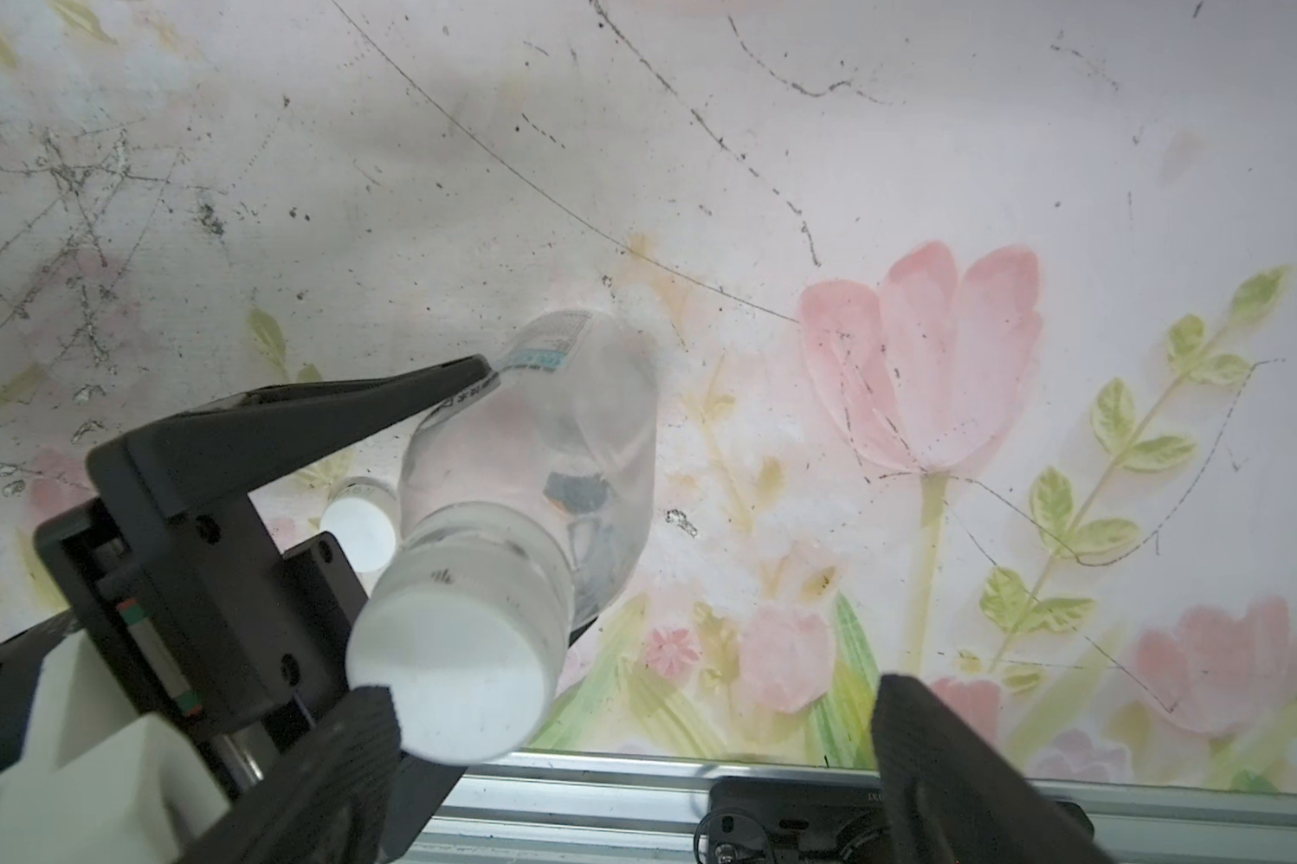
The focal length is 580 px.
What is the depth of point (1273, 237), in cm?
23.9
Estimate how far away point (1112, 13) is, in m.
0.22
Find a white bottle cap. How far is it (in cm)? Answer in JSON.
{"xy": [460, 632], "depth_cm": 10.7}
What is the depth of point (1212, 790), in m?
0.31
